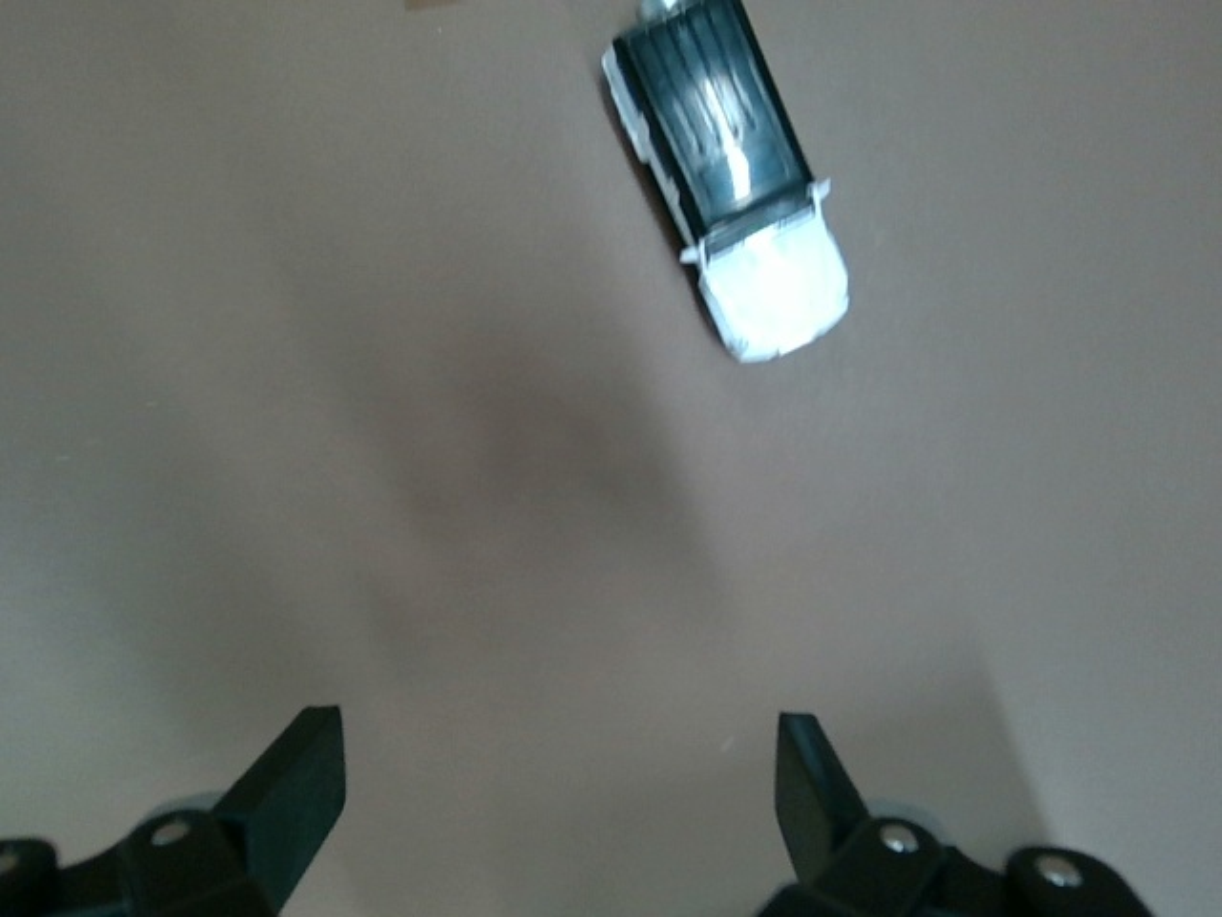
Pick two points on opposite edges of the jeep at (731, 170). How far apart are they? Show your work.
Physical size ≈ 5.0 cm
Edge pixels: (665, 200), (797, 141)
Size in pixels = sqrt((797 - 665)^2 + (200 - 141)^2) = 145 px
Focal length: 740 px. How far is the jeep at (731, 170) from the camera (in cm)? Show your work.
Depth = focal length * physical size / size in pixels = 740 * 5.0 / 145 = 25.5 cm
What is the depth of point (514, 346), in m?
0.308
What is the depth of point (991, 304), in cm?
29.8
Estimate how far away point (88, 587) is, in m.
0.339
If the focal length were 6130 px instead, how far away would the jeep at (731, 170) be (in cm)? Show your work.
Depth = focal length * physical size / size in pixels = 6130 * 5.0 / 145 = 211.4 cm
